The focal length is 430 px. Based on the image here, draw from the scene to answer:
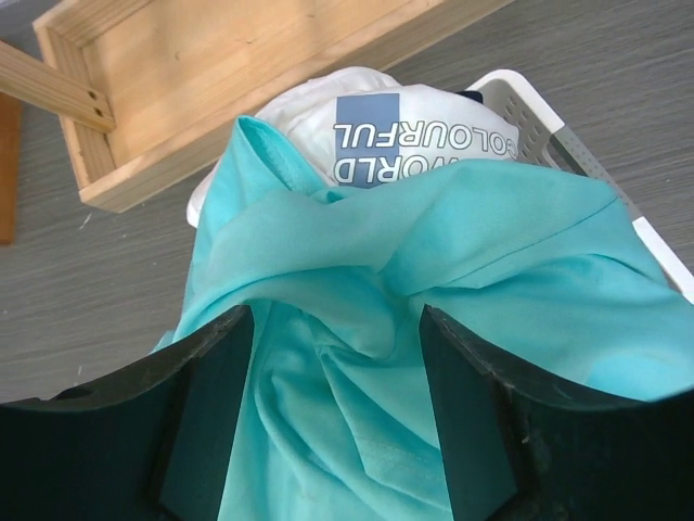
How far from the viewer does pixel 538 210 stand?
0.175 metres

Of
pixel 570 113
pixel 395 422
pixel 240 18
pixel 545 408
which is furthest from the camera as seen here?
pixel 240 18

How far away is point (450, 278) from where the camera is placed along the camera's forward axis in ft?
0.613

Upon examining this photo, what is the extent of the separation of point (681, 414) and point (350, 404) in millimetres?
160

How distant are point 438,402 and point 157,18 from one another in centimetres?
55.3

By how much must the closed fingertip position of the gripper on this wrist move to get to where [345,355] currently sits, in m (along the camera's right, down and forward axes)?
(0.004, 0.023, 0.042)

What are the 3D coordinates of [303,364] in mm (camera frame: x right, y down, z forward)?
(-18, 48, 206)

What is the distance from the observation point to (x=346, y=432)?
0.622 ft

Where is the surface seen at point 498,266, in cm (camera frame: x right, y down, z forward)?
(6.6, 0.0, 18.0)

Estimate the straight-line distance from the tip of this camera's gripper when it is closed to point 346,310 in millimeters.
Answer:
27

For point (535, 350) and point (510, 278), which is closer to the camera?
point (535, 350)

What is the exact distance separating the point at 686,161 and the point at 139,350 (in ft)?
1.804

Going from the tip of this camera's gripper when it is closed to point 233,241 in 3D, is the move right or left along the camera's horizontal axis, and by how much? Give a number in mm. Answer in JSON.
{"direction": "left", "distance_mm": 41}

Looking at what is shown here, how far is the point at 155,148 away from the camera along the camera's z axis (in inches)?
16.69

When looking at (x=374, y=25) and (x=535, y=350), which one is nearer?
(x=535, y=350)

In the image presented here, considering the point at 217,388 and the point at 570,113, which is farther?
the point at 570,113

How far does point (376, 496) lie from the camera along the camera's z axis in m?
0.180

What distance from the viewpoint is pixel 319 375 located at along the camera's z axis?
205 mm

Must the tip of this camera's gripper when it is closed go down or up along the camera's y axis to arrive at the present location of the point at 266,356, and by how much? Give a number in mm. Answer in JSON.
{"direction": "down", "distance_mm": 25}

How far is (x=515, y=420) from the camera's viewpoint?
70 mm

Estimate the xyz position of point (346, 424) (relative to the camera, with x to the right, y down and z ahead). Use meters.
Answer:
(0.002, 0.072, 0.191)

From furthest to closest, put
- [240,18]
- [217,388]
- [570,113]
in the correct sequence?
[240,18] → [570,113] → [217,388]

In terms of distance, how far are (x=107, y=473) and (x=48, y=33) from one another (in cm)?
59.4

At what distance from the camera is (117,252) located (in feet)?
1.597

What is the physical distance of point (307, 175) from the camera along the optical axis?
0.684 feet

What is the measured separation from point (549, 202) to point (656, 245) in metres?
0.151

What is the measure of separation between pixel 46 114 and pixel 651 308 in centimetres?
65.7
